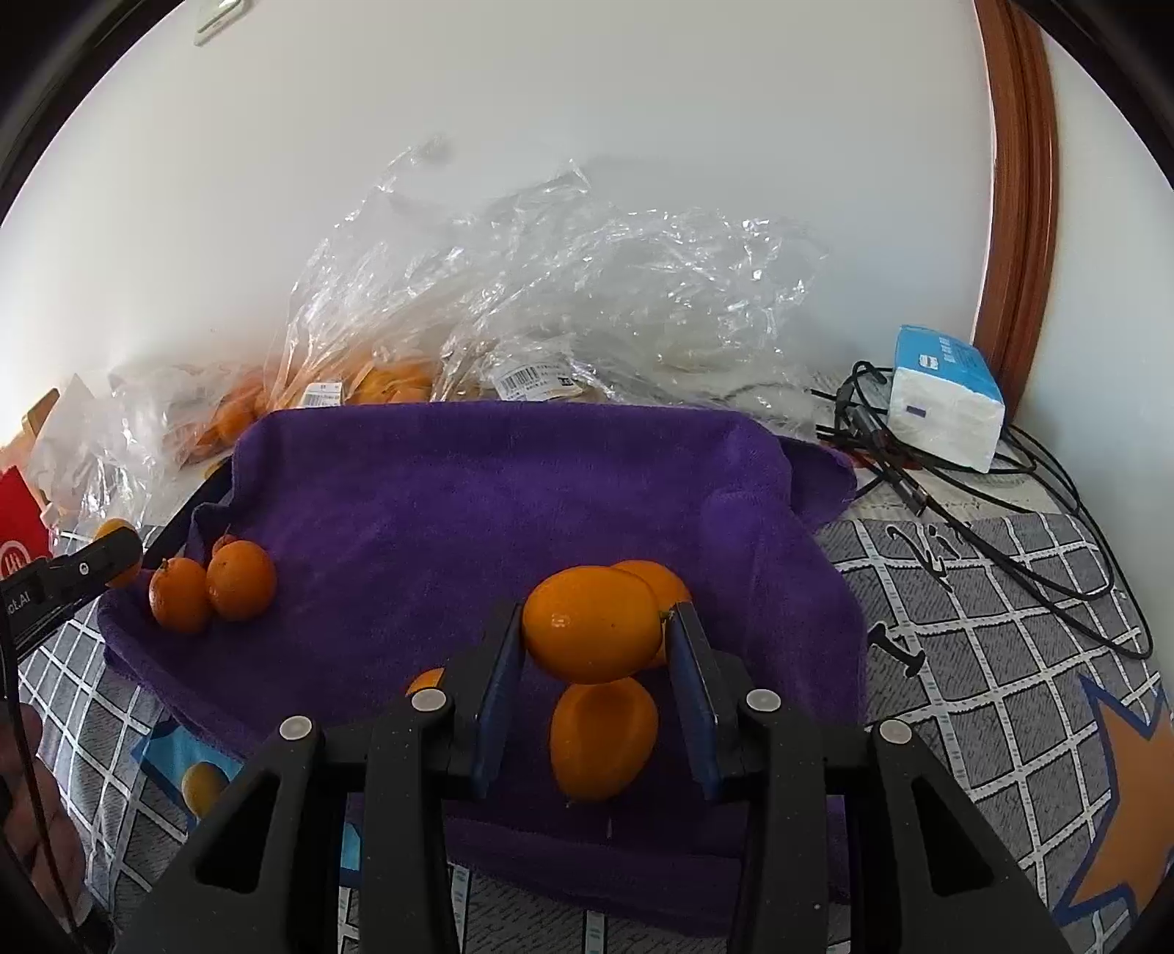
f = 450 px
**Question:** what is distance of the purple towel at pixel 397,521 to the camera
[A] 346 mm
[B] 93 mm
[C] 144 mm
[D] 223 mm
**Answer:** D

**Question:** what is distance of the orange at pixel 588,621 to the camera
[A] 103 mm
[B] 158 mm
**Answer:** A

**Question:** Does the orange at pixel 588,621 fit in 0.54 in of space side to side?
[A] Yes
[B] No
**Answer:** B

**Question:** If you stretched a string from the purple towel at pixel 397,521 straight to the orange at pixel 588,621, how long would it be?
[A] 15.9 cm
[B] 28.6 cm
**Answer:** A

